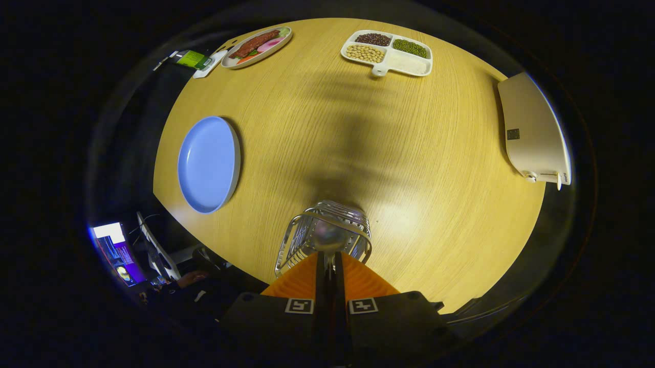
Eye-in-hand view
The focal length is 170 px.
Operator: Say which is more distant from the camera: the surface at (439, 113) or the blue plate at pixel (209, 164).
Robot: The blue plate at pixel (209, 164)
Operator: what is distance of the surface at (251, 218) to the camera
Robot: 26.9cm
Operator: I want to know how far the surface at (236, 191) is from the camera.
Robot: 26.9cm
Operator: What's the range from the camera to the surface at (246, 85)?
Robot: 24.3cm
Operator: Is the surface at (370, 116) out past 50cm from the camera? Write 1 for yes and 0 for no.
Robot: 0
